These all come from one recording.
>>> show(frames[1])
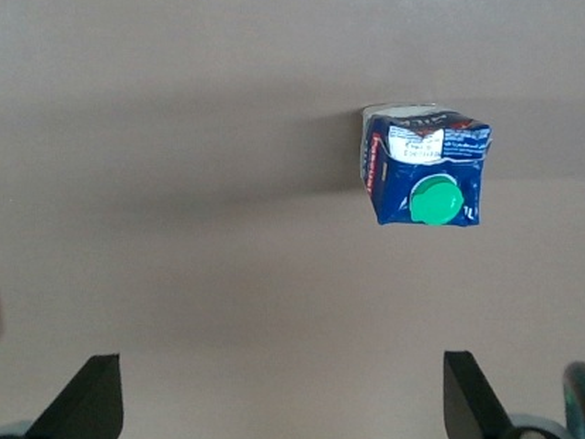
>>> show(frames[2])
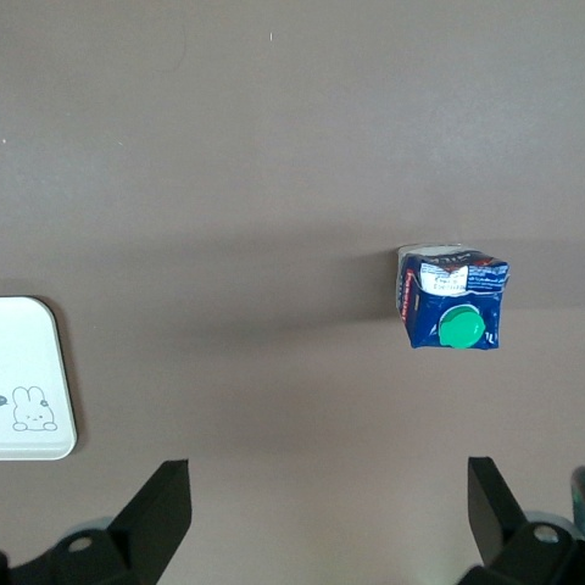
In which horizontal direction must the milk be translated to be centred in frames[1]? left
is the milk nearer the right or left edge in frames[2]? right
